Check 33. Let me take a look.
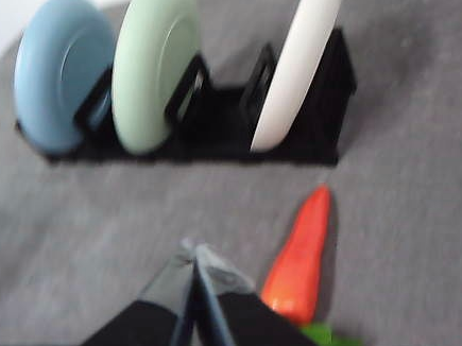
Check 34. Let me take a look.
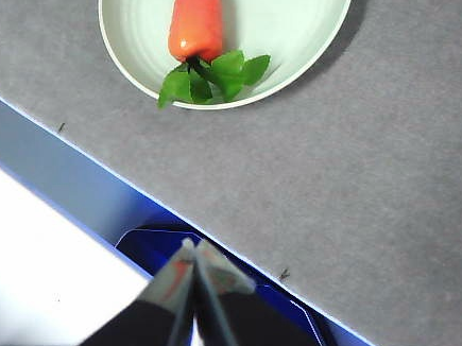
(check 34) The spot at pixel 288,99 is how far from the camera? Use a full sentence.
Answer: The distance from the camera to the spot at pixel 288,99 is 364 millimeters.
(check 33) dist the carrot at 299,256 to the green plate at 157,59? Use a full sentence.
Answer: The direct distance between the carrot at 299,256 and the green plate at 157,59 works out to 227 millimeters.
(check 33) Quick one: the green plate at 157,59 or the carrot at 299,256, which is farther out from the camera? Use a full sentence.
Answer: When the carrot at 299,256 and the green plate at 157,59 are compared by camera distance, the farther is the green plate.
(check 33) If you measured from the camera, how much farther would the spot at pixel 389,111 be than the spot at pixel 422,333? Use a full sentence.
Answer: Subtracting the depth of the spot at pixel 422,333 from that of the spot at pixel 389,111 gives 145 millimeters.
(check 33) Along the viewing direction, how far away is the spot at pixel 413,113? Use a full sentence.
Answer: Relative to the camera, the spot at pixel 413,113 sits at a depth of 478 millimeters.
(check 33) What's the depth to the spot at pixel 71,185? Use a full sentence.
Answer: The camera is separated from the spot at pixel 71,185 by 609 millimeters.
